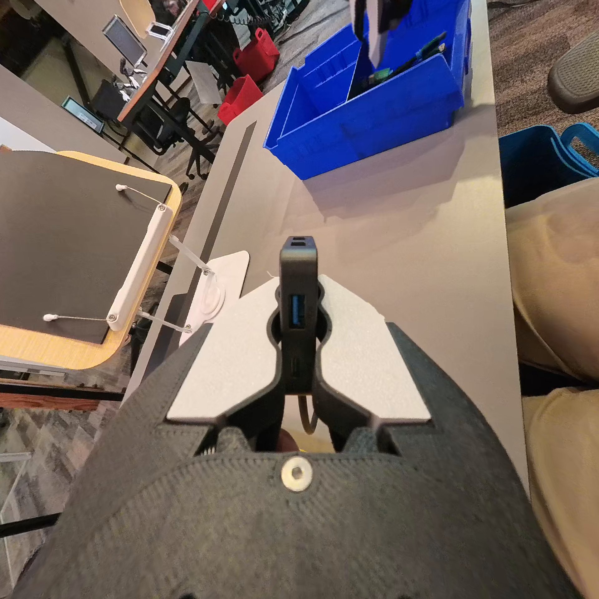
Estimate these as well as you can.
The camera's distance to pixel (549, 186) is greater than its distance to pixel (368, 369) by 0.643 meters.
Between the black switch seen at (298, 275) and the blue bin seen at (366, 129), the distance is 0.394 meters.
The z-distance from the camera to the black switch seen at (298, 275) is 0.086 meters.
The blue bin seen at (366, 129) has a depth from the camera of 0.377 meters.
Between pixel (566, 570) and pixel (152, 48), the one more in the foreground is pixel (566, 570).
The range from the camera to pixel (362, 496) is 0.046 meters.
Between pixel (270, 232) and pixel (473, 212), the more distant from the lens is pixel (270, 232).
